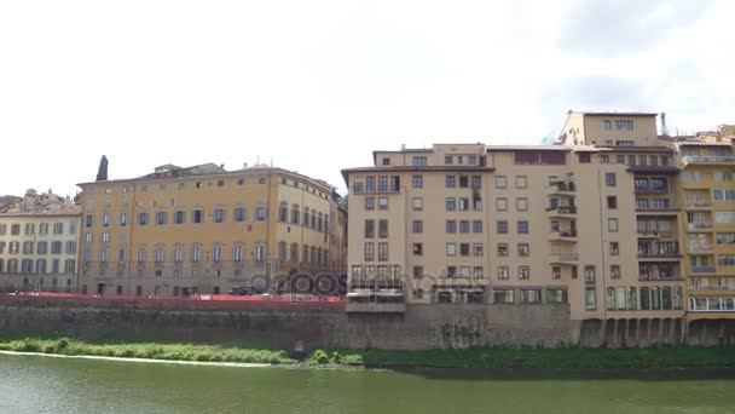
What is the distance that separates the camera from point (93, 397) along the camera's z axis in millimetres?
36438

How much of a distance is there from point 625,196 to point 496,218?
435 inches

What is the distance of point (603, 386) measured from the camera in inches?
1626

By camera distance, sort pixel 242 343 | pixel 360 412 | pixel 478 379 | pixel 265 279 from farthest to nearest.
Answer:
pixel 265 279 > pixel 242 343 > pixel 478 379 > pixel 360 412

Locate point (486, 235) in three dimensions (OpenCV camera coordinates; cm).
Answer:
(1014, 242, 5325)

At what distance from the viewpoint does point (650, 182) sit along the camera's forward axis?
5419cm

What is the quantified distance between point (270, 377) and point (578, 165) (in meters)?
30.7

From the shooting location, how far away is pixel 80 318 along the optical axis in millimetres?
56500

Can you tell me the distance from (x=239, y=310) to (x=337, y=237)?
91.6 ft

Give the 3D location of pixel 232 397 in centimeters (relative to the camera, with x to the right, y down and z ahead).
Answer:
(-786, 1110, 3644)

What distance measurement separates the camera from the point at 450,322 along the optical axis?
51.1 m

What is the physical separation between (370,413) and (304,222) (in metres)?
36.9

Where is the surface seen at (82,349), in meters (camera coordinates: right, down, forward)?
(-23.98, 11.96, 52.66)

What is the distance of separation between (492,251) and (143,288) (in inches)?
1513

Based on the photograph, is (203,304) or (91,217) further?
(91,217)

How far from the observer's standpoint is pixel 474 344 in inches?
1998

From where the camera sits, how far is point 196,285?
2584 inches

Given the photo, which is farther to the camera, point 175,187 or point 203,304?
point 175,187

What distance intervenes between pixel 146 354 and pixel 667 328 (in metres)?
43.0

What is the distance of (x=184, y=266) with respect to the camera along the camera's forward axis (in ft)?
219

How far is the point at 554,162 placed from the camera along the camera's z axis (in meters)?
54.2

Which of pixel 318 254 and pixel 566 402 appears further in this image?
pixel 318 254

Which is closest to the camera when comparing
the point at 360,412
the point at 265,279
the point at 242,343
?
the point at 360,412
